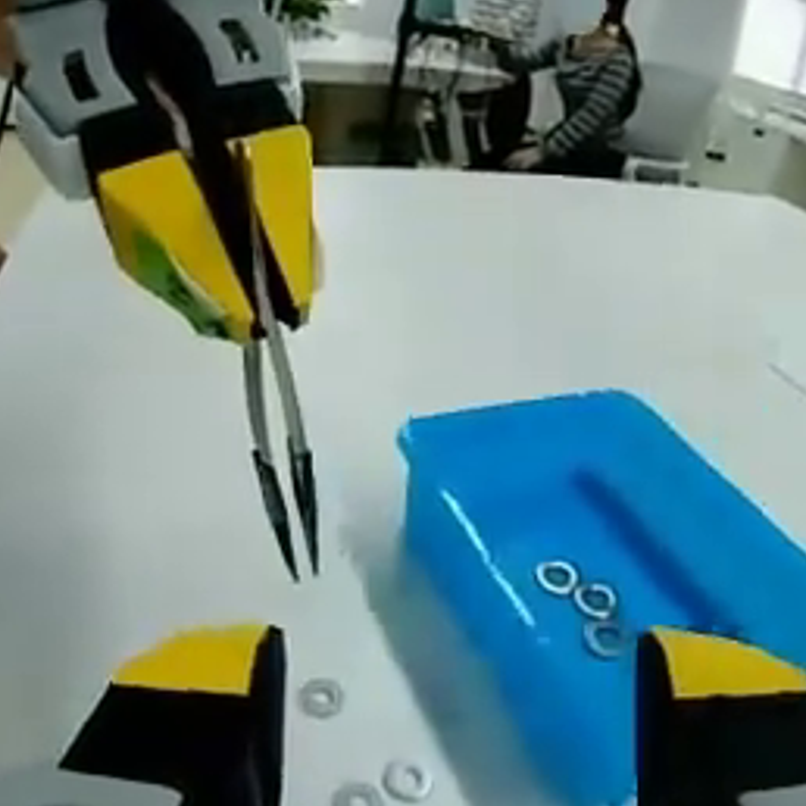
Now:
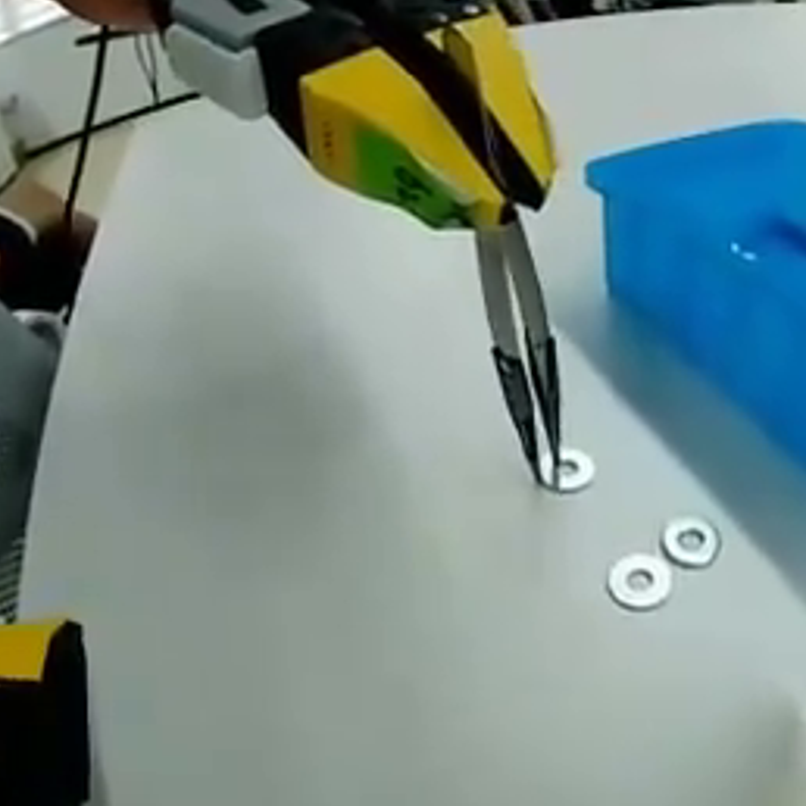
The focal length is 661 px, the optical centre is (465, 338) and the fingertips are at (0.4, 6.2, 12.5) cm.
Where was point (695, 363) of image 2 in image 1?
[455, 617]
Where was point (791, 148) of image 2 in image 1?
[607, 419]
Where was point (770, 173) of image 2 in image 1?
[580, 439]
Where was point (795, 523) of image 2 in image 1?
[502, 778]
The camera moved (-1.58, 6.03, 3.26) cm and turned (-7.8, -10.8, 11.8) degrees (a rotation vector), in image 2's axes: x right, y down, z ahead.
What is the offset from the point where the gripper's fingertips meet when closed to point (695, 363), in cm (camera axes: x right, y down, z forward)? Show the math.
Match in image 1: (455, 617)
Lens distortion: too large to triangulate
Estimated depth ~ 21.5 cm
Right of the camera ~ 7.8 cm
Down from the camera ~ 0.9 cm
From the fingertips = (right, down, depth) - fingertips = (7.8, 0.9, 21.5) - (0.4, 6.2, 12.5) = (7.4, -5.3, 9.0) cm
Between the fingers? no
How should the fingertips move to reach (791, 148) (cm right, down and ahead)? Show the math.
Match in image 1: (607, 419)
Lens distortion: too large to triangulate
Estimated depth ~ 26.2 cm
Right of the camera ~ 14.6 cm
Down from the camera ~ -8.5 cm
From the fingertips = (right, down, depth) - fingertips = (14.6, -8.5, 26.2) - (0.4, 6.2, 12.5) = (14.2, -14.7, 13.7) cm
Between the fingers? no
